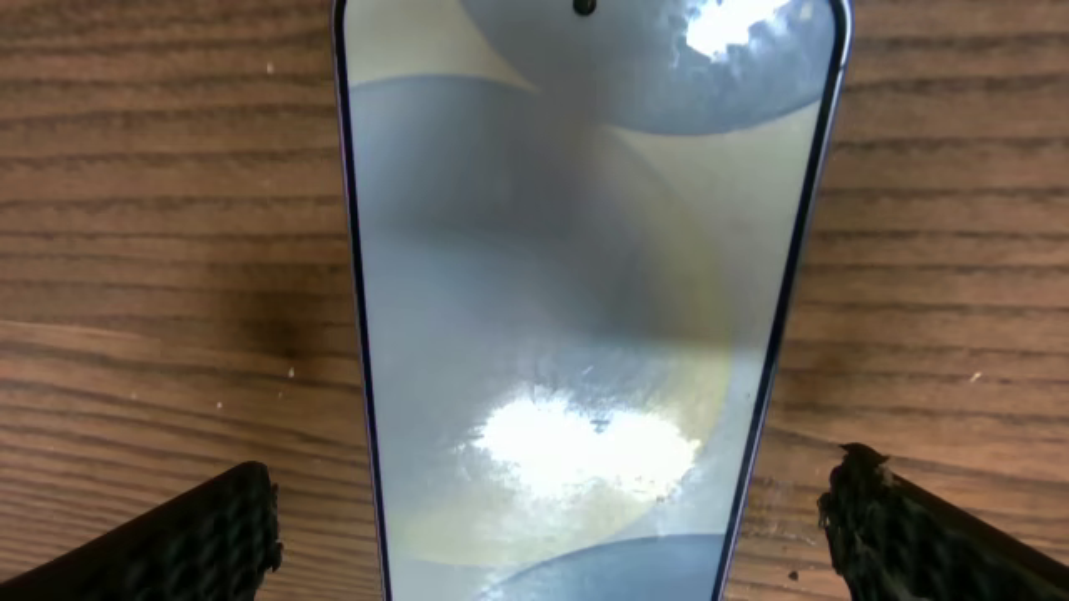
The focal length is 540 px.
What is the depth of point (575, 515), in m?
0.112
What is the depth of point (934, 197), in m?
0.093
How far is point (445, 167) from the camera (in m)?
0.088
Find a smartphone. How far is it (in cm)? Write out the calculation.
Location: (585, 301)
Edge pixels: (358, 300), (789, 300)
Size in pixels = 789 - 358 = 431 px
Physical size ~ 7.6 cm
Depth = focal length * physical size / size in pixels = 540 * 7.6 / 431 = 9.5 cm
